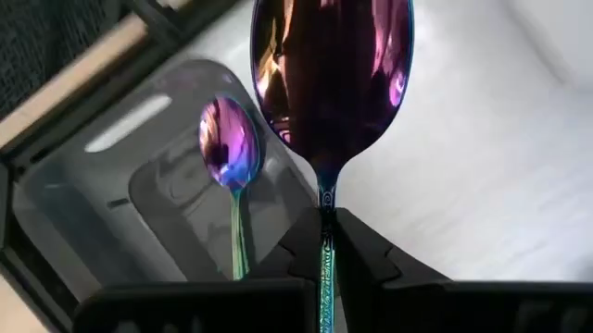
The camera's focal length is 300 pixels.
Operator: Quick one: depth of the purple spoon at (329,83)? (Unit: inches) Number only.
Robot: 3.6
Operator: camera to the surface at (503,59) distance pls
(Unit: inches) Number only.
Robot: 9.5
Operator: checking depth order, the surface at (64,251) or the surface at (349,64) nearer the camera?
Robot: surface at (349,64)
Operator: Is the separation between the surface at (527,230) and the camera under 20 inches? Answer yes or no.
Robot: yes
Operator: From the surface at (82,75), how far is the purple spoon at (329,83)? (Unit: inches) Number only.
Robot: 10.2
